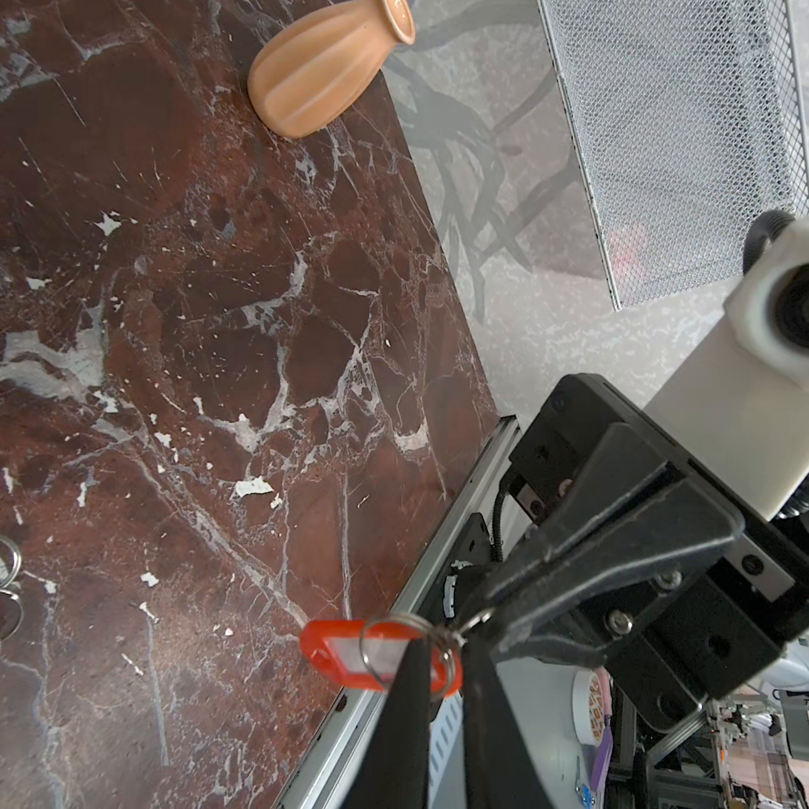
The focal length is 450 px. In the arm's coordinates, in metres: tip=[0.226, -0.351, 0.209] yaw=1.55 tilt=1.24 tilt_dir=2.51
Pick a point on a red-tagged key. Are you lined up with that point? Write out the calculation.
Red-tagged key: pixel (328, 638)
Going straight down, the gripper lands at: (346, 661)
Gap right in the picture ≈ 0.001 m
Gap up in the picture ≈ 0.004 m
Picture right, in the arm's axes = (cos(yaw), sin(yaw)) = (cos(1.55), sin(1.55)) = (0.021, 1.000)
Picture up, in the arm's axes = (-sin(yaw), cos(yaw)) = (-1.000, 0.021)
Move = gap right × picture right + gap up × picture up = 0.001 × (0.021, 1.000) + 0.004 × (-1.000, 0.021) = (-0.004, 0.001) m
Target = tip + move = (0.226, -0.351) + (-0.004, 0.001) = (0.222, -0.350) m
Length of the move = √((-0.004)² + 0.001²) = 0.004 m
Lined up (within 0.02 m)? 0.004 < 0.02, so yes
